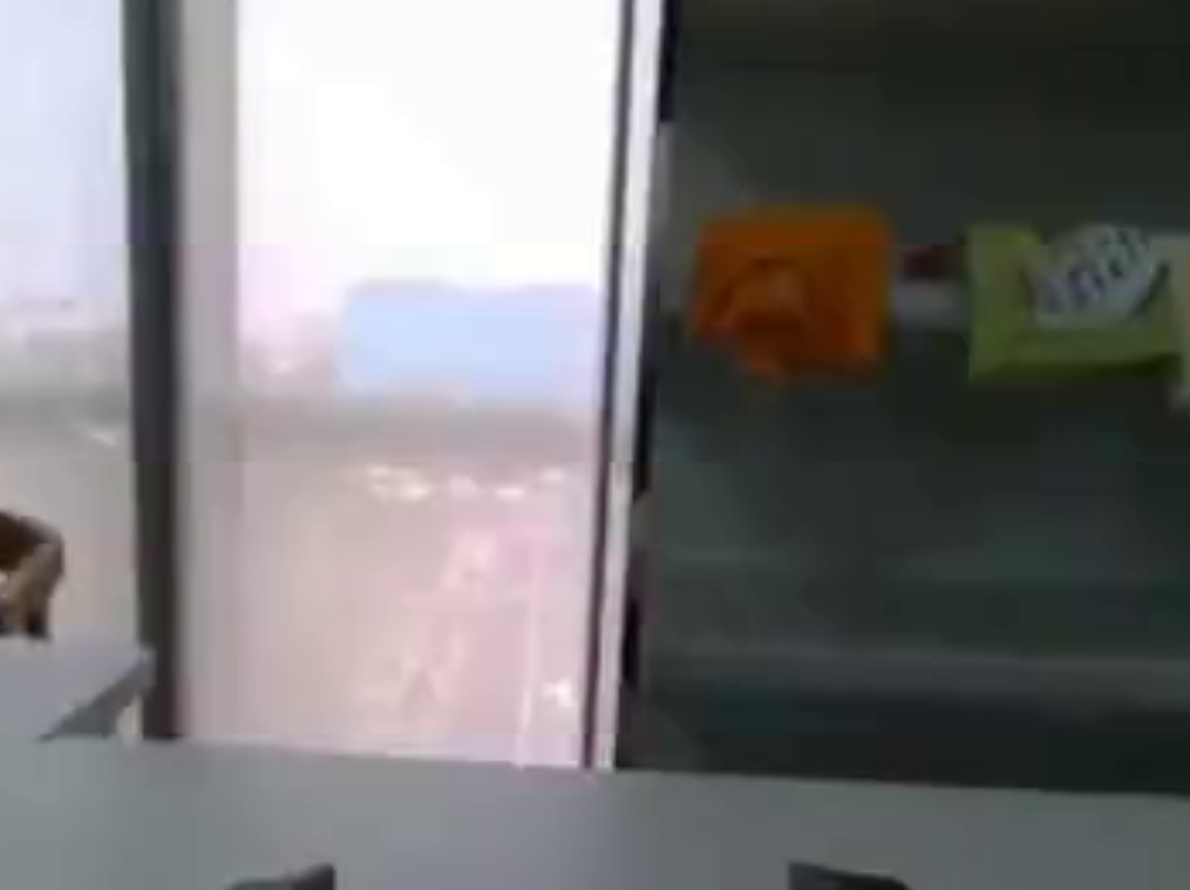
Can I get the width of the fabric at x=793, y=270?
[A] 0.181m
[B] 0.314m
[A]
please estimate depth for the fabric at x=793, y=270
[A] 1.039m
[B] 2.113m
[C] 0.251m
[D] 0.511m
[A]
